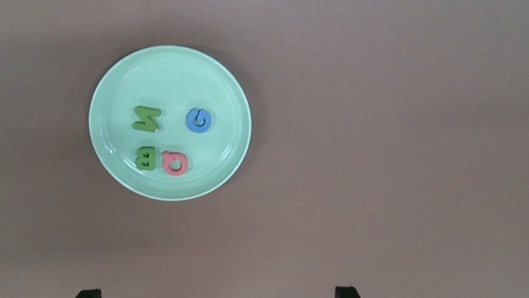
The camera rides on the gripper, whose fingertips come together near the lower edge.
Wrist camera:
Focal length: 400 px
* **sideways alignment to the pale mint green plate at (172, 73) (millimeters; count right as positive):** -75
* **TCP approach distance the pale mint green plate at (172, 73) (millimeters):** 337
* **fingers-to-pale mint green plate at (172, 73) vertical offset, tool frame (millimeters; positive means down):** -117
